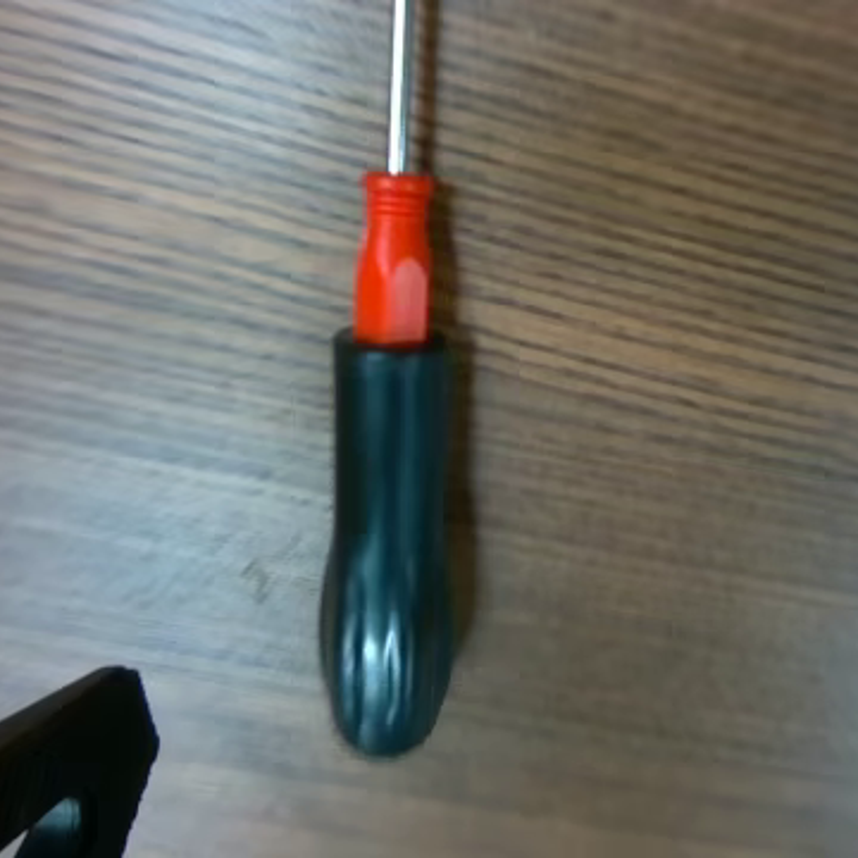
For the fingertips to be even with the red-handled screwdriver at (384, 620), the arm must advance 28 mm.
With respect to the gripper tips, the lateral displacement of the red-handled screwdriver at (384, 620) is 21 mm to the left.
